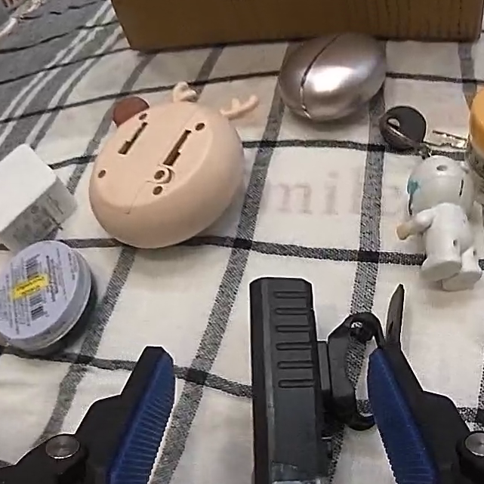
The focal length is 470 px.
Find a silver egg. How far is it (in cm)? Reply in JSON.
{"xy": [332, 75], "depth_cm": 20.6}
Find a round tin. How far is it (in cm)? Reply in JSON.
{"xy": [44, 294], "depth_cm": 17.4}
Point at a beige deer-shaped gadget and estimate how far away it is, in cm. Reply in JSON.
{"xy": [168, 181], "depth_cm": 17.6}
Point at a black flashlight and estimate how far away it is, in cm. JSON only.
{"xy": [287, 385], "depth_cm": 12.8}
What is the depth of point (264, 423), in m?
0.122
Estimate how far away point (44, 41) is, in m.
0.365
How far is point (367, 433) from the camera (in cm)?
13.9
